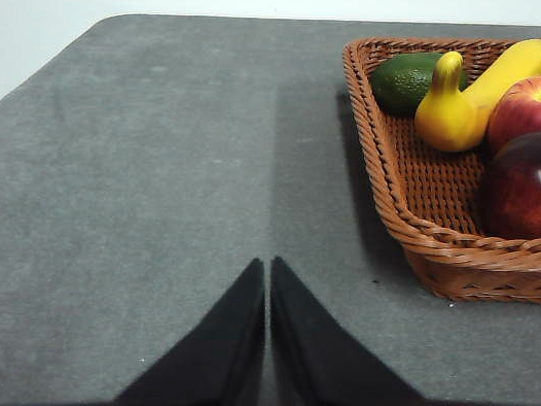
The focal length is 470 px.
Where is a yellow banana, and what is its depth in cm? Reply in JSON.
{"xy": [466, 99], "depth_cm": 32.8}
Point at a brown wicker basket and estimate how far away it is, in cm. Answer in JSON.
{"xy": [384, 169], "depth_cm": 26.3}
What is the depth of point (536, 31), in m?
0.682
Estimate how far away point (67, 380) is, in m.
0.220
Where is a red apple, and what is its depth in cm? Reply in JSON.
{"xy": [539, 107], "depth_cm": 30.9}
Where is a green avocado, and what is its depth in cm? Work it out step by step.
Location: (407, 80)
Edges: (388, 113), (410, 54)
Size in pixels = sqrt((410 - 388)^2 + (113 - 54)^2) = 63 px
Physical size ≈ 5.5 cm
Distance = focal length * physical size / size in pixels = 470 * 5.5 / 63 = 41.0 cm
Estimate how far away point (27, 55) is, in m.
0.741
